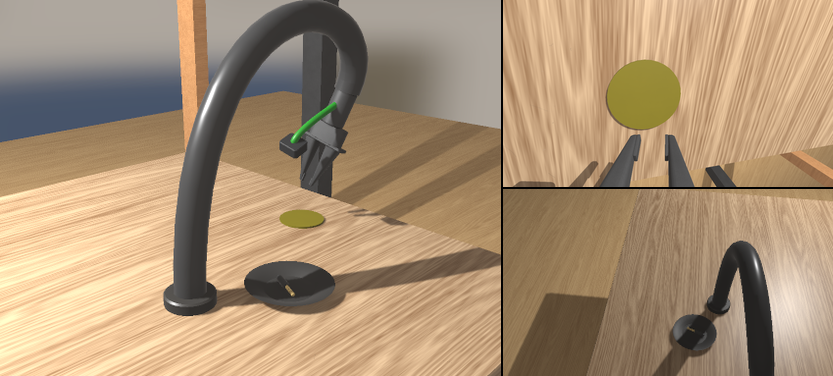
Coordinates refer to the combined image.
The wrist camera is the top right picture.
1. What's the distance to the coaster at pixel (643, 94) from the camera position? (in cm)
18.8 centimeters
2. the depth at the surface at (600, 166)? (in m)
0.208 meters
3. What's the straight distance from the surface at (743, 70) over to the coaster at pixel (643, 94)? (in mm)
170 millimeters
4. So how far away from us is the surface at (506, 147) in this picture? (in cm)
16.2 centimeters
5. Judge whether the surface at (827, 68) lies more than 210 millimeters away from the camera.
Yep
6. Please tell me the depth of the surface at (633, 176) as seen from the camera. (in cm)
23.3 centimeters
